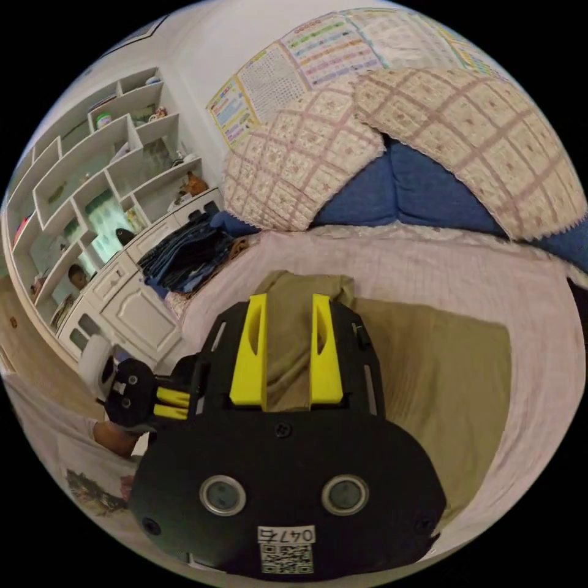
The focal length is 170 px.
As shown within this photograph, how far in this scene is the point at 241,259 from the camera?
2.113ft

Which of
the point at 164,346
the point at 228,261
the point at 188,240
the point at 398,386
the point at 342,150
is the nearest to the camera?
the point at 398,386

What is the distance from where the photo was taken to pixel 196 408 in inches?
2.08

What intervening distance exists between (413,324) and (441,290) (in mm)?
118

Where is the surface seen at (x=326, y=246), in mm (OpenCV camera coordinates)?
(90, -147, 480)

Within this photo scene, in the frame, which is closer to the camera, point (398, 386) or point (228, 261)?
point (398, 386)

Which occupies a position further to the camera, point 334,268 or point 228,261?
point 228,261

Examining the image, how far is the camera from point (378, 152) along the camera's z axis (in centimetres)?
37.8

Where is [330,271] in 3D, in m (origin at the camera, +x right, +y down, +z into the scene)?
(0.085, -0.062, 0.405)

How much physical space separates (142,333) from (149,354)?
19.3cm

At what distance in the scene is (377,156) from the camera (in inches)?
15.19

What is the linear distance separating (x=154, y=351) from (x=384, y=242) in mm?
1669

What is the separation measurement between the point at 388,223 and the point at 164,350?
1711 mm

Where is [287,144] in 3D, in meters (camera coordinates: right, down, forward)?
(-0.029, -0.588, 0.505)

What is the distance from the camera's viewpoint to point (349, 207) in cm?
50.0

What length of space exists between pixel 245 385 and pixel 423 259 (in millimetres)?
413

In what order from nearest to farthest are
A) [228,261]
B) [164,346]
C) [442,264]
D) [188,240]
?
[442,264] < [188,240] < [228,261] < [164,346]

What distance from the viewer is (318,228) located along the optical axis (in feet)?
2.061

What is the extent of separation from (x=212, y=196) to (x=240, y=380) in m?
1.599

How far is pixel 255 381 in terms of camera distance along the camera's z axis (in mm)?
65

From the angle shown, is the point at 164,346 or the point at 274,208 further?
the point at 164,346

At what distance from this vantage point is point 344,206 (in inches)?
19.92

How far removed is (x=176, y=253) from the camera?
571 mm
